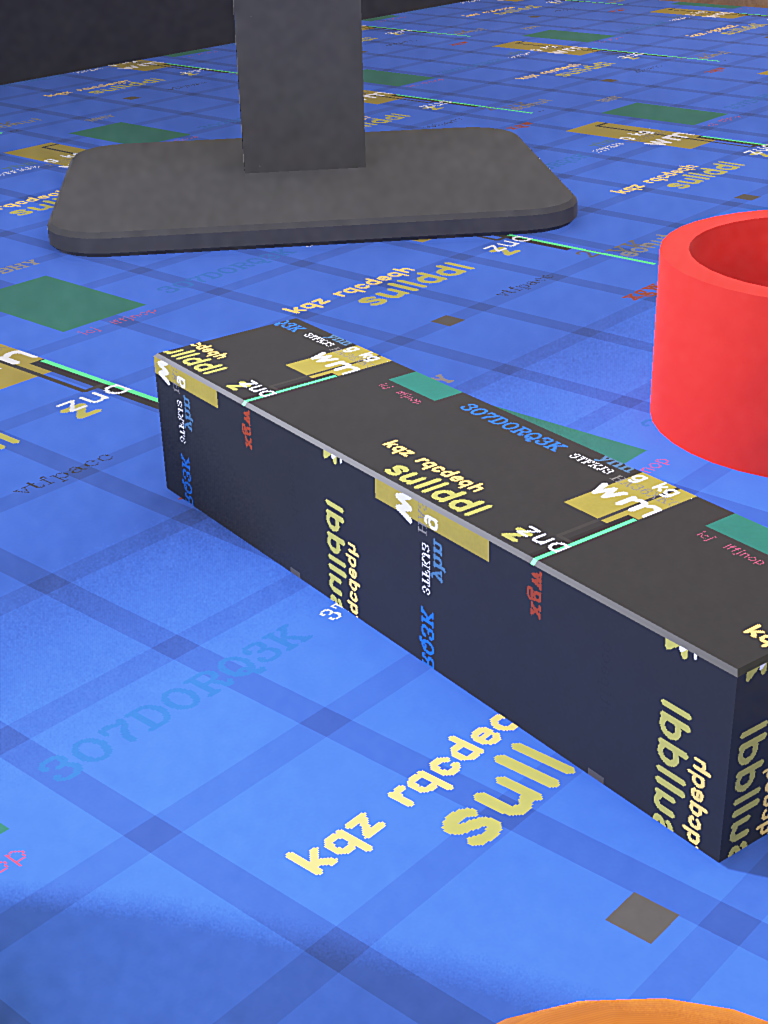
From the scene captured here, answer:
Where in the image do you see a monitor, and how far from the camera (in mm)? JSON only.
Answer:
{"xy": [303, 162], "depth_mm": 655}

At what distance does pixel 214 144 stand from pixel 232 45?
0.390m

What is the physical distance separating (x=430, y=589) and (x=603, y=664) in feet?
0.160

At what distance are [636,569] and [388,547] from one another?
0.199ft

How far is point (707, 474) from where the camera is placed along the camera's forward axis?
37.9 centimetres

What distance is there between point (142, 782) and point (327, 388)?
0.110 meters

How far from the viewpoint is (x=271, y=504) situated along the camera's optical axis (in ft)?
1.091

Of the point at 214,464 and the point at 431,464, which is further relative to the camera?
the point at 214,464

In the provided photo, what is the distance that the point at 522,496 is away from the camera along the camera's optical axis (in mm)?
282

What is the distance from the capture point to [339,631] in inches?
12.27

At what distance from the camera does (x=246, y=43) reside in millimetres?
629

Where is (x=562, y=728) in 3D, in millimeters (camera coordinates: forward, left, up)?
(265, -33, -40)

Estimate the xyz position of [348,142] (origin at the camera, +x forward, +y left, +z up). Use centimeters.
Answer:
(65.3, 1.6, 16.7)

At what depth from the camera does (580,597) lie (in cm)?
25.0

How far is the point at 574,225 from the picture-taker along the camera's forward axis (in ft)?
1.966

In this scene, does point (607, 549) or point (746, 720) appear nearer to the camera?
point (746, 720)

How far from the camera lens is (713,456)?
384mm
